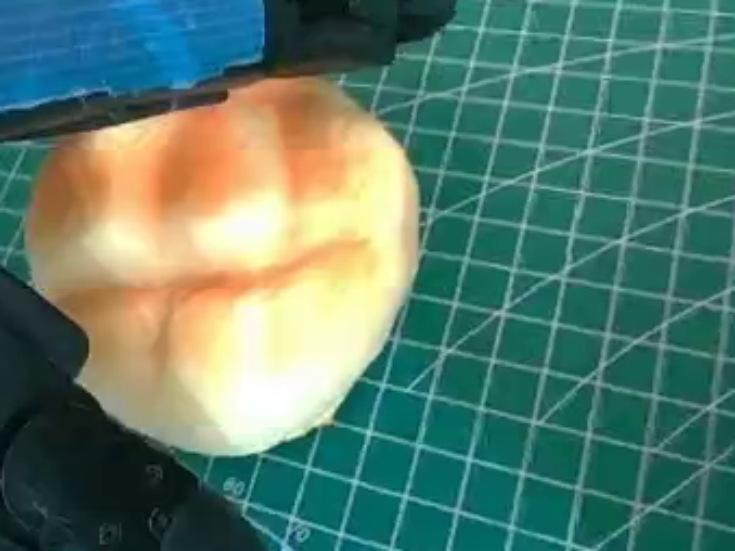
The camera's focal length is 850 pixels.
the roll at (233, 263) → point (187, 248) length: 0.8 cm
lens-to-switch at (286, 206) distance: not visible
